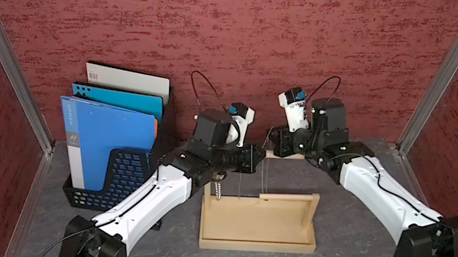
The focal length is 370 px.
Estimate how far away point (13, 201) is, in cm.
106.7
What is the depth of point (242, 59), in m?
1.021
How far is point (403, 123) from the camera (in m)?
1.210
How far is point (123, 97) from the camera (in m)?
0.936
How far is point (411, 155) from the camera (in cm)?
125.9
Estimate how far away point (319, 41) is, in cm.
98.5
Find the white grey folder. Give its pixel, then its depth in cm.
(125, 80), 99.7 cm
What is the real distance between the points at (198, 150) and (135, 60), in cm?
46.3
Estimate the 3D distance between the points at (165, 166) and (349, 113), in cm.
77.7
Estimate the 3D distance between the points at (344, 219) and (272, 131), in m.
0.361
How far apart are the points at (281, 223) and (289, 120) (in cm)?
33.4
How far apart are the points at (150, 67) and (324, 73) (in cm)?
49.3
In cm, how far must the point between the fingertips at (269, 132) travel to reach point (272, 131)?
2.1
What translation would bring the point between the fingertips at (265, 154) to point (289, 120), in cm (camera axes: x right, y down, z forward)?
4.6, -7.3, -4.7
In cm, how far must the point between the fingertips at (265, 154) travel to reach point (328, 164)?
19.9
